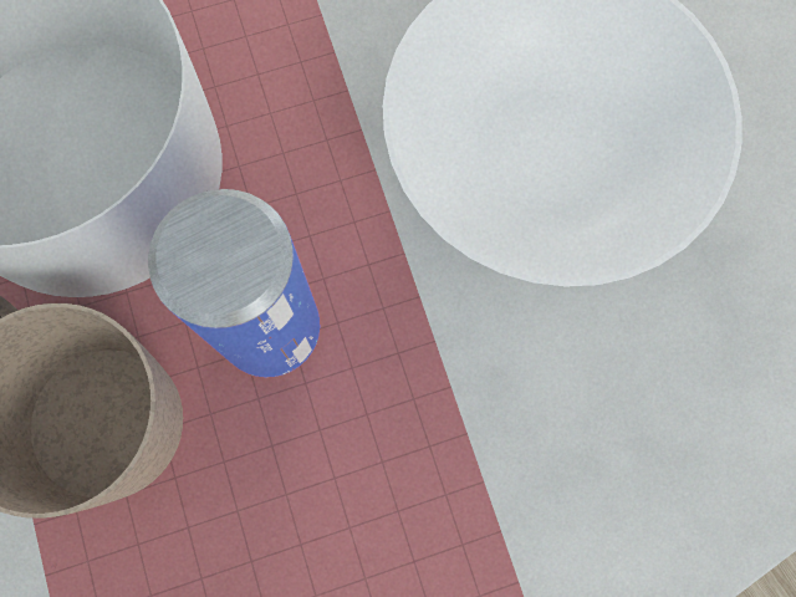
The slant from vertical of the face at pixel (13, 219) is 90 deg.
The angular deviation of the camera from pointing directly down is 14 deg.
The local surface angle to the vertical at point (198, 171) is 1 deg.
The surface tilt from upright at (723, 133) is 24 deg.
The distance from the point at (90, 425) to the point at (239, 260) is 169 millimeters.
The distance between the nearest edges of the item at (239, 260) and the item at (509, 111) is 63 millimeters.
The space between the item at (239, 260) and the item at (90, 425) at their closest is 23 millimeters.
